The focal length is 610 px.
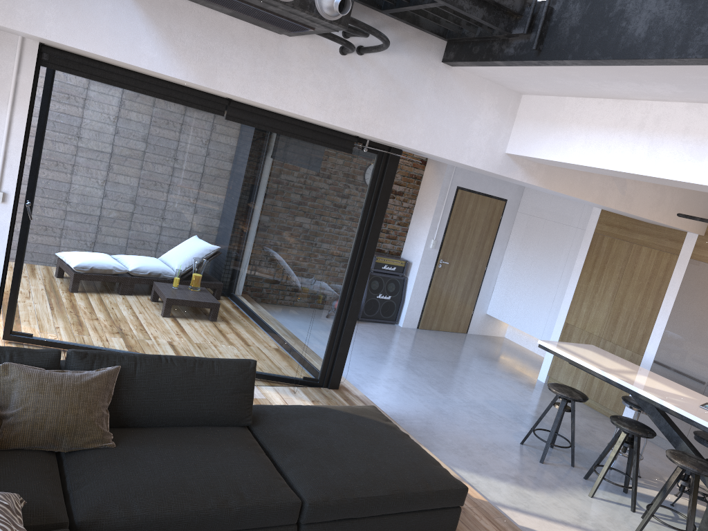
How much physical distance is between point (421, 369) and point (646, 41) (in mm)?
4716

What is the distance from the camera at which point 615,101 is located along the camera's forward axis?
395cm

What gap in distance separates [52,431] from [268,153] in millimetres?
2658

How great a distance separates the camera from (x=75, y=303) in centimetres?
455

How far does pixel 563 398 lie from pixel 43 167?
14.8 ft

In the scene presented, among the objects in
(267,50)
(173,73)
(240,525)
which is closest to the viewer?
(240,525)

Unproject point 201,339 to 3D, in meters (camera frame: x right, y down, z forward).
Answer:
(-1.20, 0.51, 4.83)

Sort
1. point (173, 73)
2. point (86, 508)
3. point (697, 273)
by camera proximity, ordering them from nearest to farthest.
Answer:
point (86, 508)
point (173, 73)
point (697, 273)

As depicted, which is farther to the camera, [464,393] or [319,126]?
[464,393]

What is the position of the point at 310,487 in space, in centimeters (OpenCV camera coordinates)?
(-20, 99, 287)

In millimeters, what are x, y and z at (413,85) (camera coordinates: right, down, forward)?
(398, -1278, 4133)

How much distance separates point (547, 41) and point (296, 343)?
9.52 ft

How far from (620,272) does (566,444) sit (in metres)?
2.32

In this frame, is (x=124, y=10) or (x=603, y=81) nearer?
(x=124, y=10)

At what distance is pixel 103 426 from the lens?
2719 mm

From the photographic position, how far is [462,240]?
8.89 meters

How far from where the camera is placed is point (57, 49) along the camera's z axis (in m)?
3.44

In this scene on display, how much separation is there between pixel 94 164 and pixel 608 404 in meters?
5.93

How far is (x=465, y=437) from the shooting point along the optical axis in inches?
213

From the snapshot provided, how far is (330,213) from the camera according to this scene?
4.84 metres

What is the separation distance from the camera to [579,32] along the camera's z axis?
325 centimetres

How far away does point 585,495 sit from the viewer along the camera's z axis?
4870 mm

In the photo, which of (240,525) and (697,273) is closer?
(240,525)
